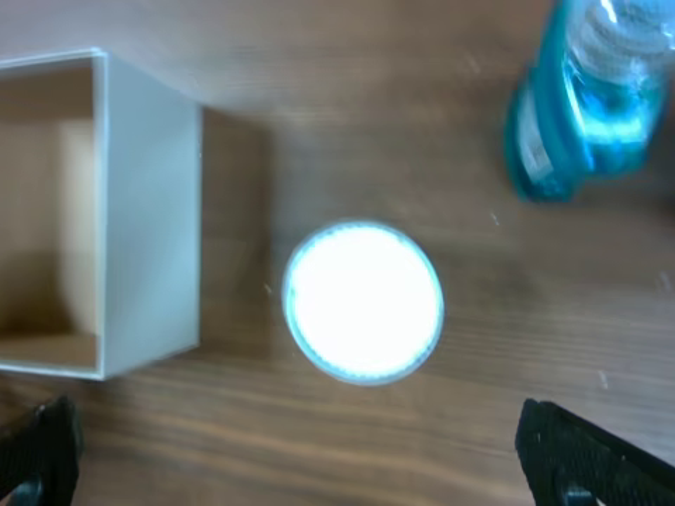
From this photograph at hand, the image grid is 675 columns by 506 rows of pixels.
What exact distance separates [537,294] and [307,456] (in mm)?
191

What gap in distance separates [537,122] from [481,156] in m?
0.092

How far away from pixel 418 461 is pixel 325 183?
198 mm

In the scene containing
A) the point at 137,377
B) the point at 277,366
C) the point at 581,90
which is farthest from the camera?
the point at 137,377

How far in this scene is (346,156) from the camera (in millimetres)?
316

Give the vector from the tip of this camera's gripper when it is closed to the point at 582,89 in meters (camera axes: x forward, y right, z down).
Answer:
(0.075, 0.095, -0.094)

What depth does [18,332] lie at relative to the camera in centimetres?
36.3

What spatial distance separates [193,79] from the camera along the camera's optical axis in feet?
1.127

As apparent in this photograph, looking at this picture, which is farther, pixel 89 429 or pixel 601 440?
pixel 89 429

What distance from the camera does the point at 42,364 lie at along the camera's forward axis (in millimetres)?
268

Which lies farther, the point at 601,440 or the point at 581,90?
the point at 581,90

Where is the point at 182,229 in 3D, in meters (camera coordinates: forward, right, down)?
(0.321, -0.111, -0.017)

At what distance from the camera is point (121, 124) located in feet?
0.831

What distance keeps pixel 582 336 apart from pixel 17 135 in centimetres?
45.5

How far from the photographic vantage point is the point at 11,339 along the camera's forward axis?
0.337 m

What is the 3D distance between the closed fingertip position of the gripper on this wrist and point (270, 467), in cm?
26.9

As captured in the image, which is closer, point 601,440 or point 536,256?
point 601,440

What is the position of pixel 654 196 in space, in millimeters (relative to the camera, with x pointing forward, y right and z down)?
(273, 184, -33)

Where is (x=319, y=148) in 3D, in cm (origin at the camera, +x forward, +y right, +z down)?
(32.0, -1.3, -7.4)

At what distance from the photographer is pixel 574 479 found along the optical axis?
8.0 cm

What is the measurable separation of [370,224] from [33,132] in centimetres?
30.7

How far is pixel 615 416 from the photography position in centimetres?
27.9

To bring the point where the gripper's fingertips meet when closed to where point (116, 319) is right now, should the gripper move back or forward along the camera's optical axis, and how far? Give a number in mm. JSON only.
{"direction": "forward", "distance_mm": 159}

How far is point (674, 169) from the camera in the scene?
0.271 m

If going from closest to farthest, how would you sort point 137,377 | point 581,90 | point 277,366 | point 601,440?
point 601,440 < point 581,90 < point 277,366 < point 137,377

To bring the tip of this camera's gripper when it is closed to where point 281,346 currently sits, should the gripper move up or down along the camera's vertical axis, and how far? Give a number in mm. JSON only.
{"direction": "down", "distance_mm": 33}

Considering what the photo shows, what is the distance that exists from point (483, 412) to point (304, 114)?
233mm
